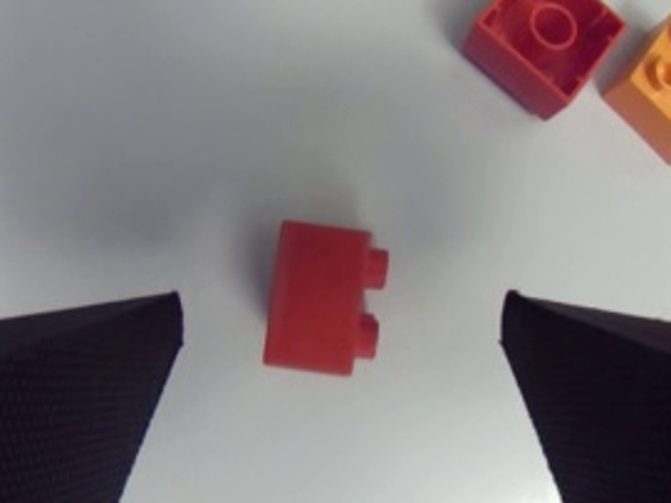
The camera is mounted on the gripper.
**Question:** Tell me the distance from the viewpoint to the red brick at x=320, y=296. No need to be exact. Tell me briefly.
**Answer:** It's roughly 118 millimetres from the lens.

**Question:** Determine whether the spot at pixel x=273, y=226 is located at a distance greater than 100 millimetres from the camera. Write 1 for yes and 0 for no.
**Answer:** 1

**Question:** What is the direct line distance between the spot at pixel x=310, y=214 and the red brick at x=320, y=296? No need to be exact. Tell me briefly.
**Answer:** I get 37 millimetres.

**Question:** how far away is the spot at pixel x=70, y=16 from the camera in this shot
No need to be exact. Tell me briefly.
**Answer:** 152 millimetres.

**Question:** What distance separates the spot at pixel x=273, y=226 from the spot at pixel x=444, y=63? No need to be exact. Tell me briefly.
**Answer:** approx 66 millimetres

